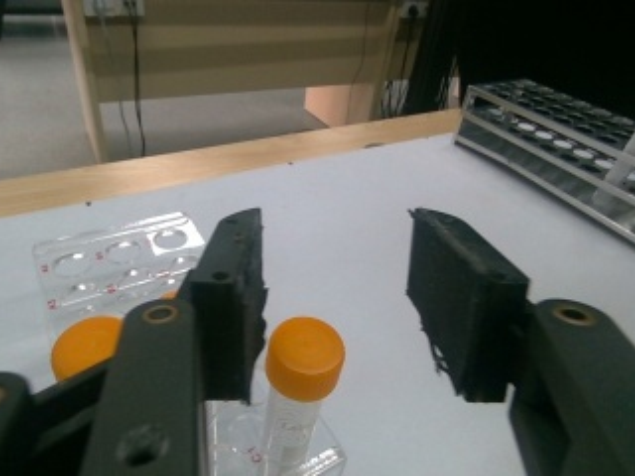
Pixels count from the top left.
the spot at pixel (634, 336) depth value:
31.3 cm
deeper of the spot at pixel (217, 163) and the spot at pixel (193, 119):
The spot at pixel (193, 119)
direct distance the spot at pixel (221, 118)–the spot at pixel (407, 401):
211.1 cm
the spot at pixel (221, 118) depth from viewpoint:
216.1 cm
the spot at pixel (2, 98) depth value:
209.7 cm
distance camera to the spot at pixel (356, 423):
23.0 cm
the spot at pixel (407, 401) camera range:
24.6 cm
